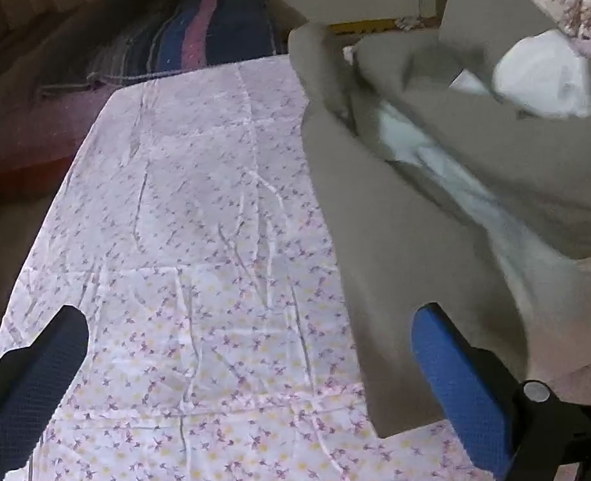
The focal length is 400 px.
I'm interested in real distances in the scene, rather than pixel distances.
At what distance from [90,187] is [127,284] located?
149 mm

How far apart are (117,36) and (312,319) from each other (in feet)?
5.36

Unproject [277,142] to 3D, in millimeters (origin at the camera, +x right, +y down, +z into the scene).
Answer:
(-17, -96, 383)

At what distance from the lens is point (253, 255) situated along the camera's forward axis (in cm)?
28.8

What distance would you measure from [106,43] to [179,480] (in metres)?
1.65

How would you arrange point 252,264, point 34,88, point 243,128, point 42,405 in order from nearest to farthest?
point 42,405, point 252,264, point 243,128, point 34,88

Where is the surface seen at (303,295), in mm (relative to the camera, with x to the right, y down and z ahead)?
(5, 36, 261)

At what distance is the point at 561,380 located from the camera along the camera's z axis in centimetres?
18.5

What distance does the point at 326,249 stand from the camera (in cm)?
28.7

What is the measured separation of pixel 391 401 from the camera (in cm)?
18.3

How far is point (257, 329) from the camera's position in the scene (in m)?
0.25

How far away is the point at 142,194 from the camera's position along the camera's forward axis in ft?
1.14

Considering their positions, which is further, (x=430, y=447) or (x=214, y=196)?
(x=214, y=196)

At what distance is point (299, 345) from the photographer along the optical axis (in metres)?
0.24

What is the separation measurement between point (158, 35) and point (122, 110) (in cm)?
105.3

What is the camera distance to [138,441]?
0.649 feet

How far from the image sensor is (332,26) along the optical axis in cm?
243.2

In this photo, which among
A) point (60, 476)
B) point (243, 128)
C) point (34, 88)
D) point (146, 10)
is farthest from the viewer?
point (146, 10)

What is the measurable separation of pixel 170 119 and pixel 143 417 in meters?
0.34

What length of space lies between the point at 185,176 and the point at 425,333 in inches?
11.76

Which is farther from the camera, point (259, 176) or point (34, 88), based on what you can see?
point (34, 88)

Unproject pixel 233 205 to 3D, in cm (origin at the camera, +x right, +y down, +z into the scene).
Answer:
(-5.1, -2.9, 32.6)

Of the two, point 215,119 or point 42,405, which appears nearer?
point 42,405
